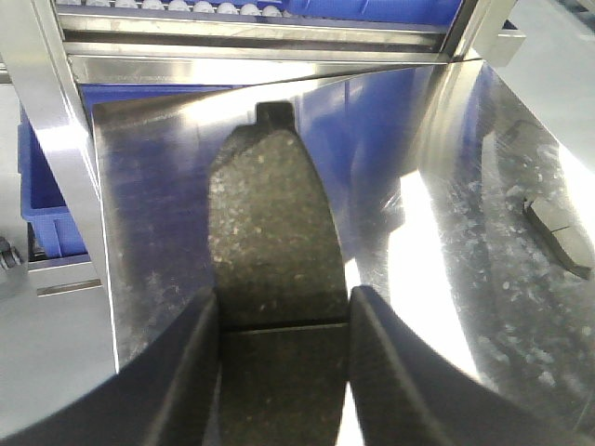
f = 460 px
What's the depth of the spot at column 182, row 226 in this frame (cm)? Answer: It's 48.9cm away.
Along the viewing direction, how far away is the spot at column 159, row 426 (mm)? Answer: Approximately 63mm.
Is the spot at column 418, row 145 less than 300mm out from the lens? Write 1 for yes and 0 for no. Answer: 0
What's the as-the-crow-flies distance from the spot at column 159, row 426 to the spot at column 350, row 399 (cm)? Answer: Looks like 35.2cm.
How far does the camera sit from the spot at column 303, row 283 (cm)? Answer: Looks like 11.1cm.
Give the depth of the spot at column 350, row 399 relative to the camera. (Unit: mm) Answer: 382mm, roughly.
